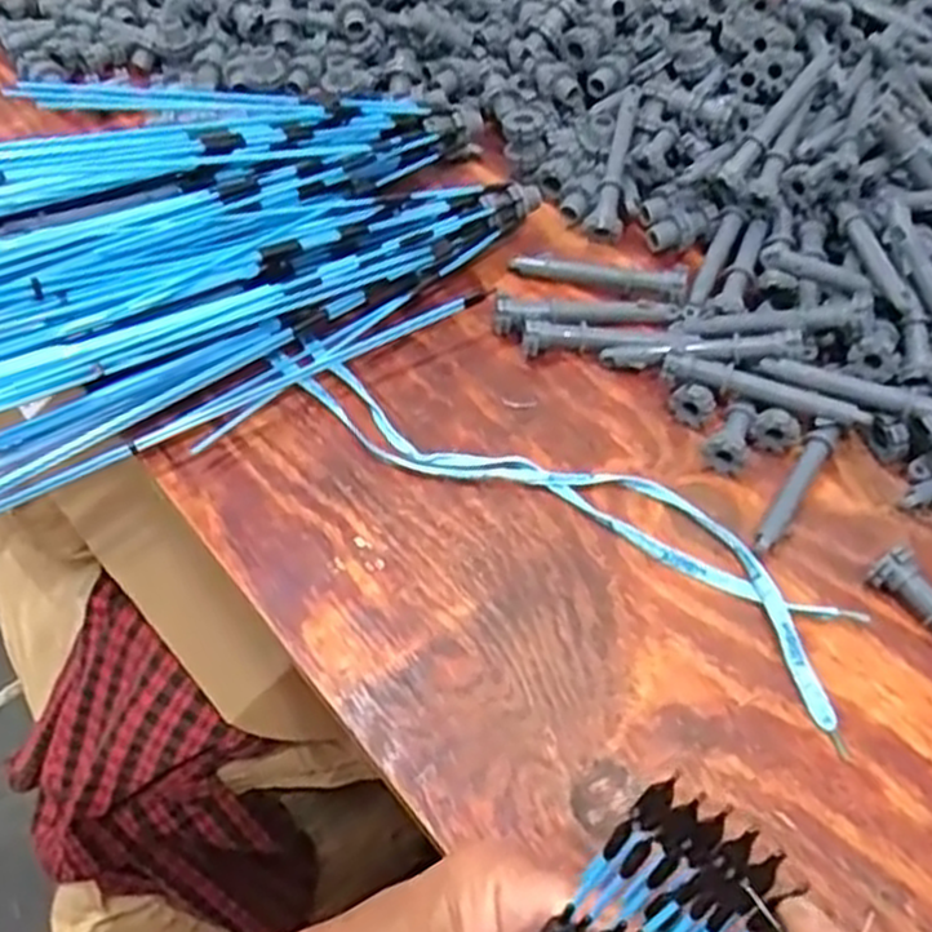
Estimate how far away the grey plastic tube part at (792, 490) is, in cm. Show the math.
Edge pixels: (832, 424), (760, 555)
True size ≈ 6.6 cm
Size in pixels = √((832 − 760)² + (555 − 424)²) = 149 px
Focal length ≈ 980 px
Depth = focal length × true size ÷ size in pixels = 980 × 6.6 ÷ 149 = 43.4 cm
